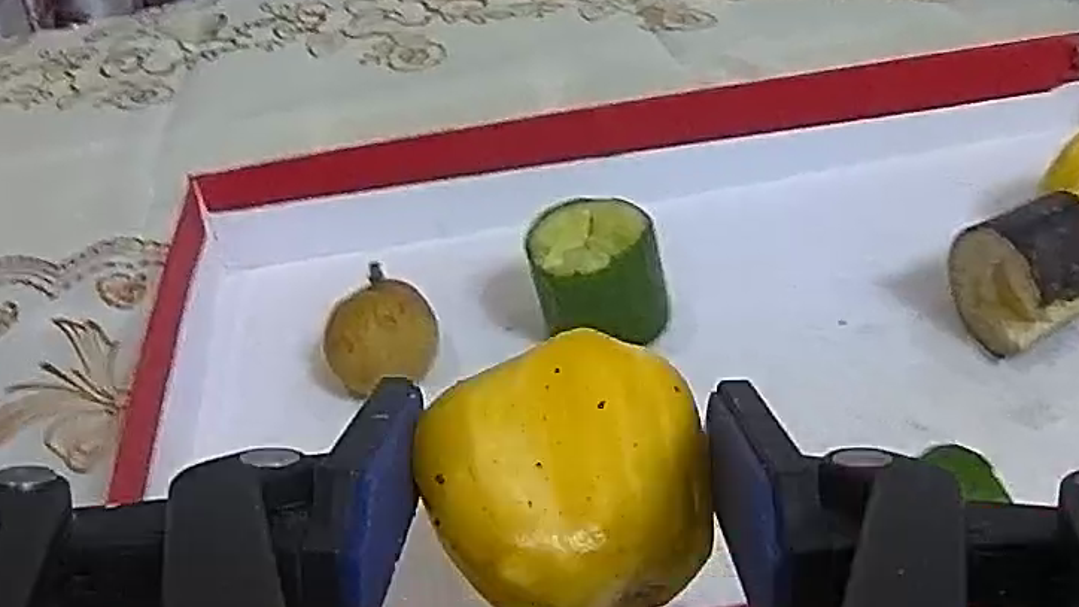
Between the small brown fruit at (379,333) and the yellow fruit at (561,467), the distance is 15.2 cm.
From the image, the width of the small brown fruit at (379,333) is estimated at 2.9 cm.
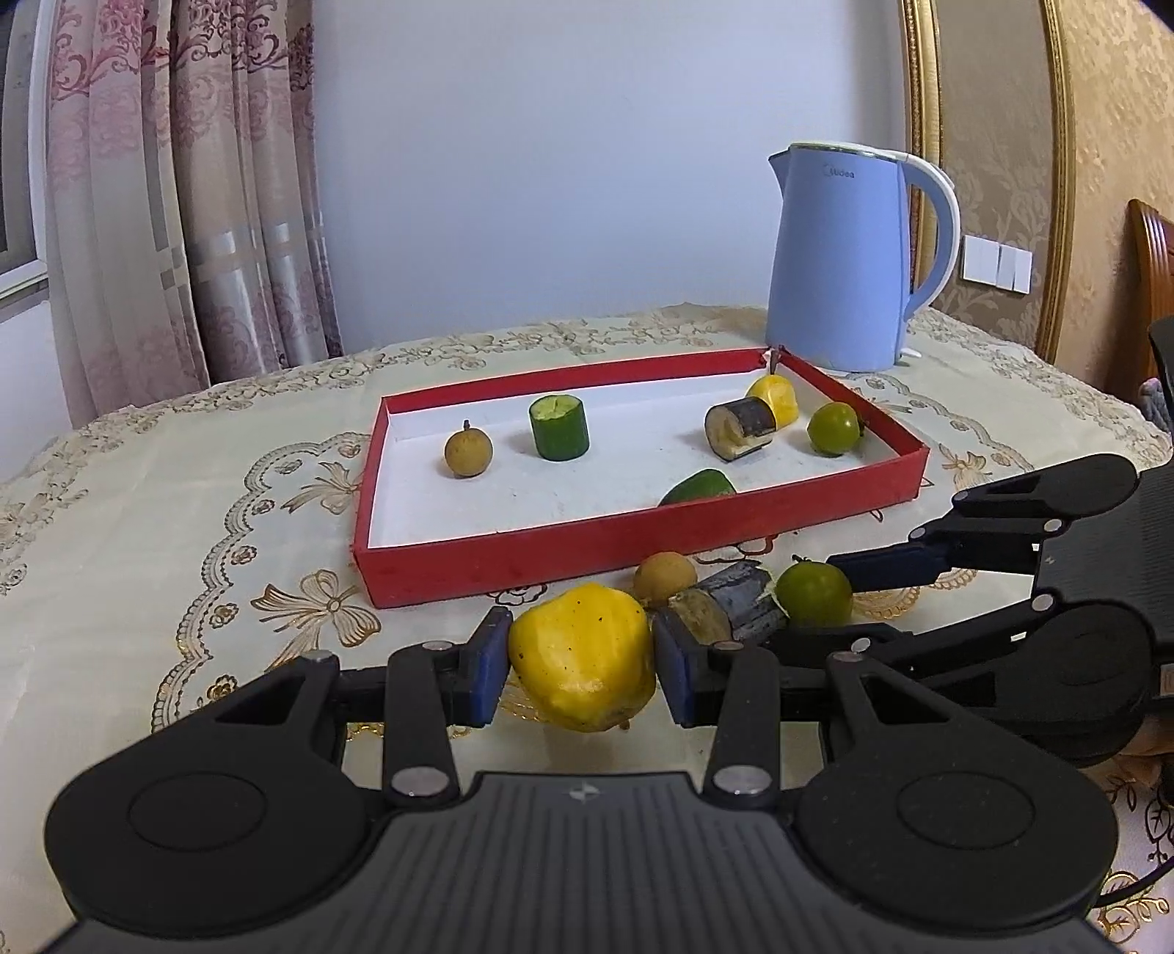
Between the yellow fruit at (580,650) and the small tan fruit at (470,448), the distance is 21.3 cm.
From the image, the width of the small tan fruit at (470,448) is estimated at 3.1 cm.
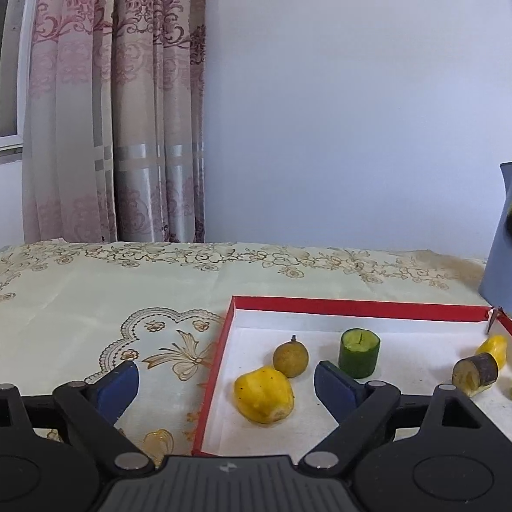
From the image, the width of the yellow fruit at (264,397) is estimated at 4.2 cm.
